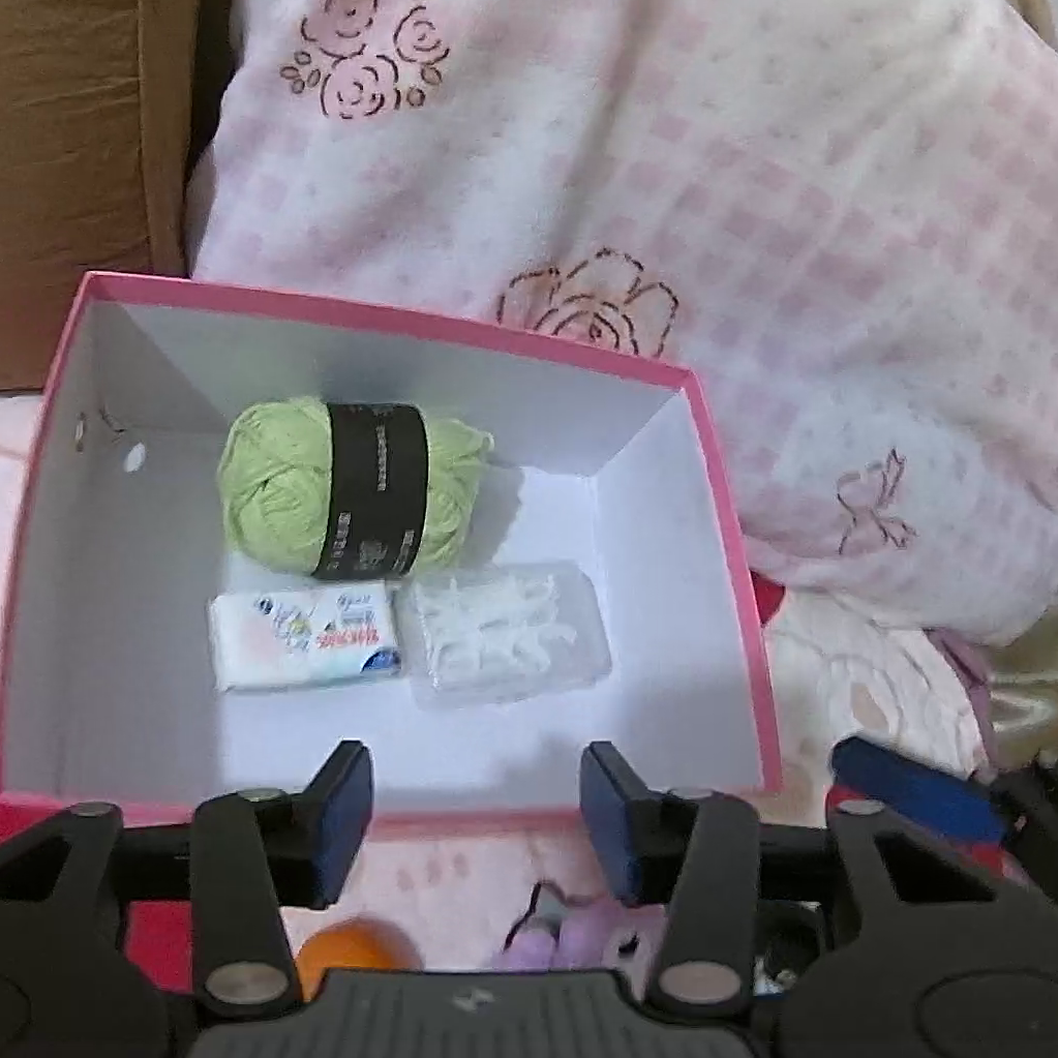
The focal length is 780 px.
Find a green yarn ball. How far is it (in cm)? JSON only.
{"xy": [295, 485], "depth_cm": 30.8}
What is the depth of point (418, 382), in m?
0.349
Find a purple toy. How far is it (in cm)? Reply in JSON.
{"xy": [574, 940], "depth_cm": 31.0}
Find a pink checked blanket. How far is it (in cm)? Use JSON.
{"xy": [771, 201], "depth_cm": 30.6}
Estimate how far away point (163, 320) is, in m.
0.294
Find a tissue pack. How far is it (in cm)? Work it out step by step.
Location: (305, 645)
Opposite edges: (212, 645), (394, 628)
Apparent span = sqrt((394 - 212)^2 + (645 - 628)^2) = 183 px
Real span: about 8.1 cm
Distance = focal length * real span / apparent span = 780 * 8.1 / 183 = 34.5 cm
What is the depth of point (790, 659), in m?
0.445
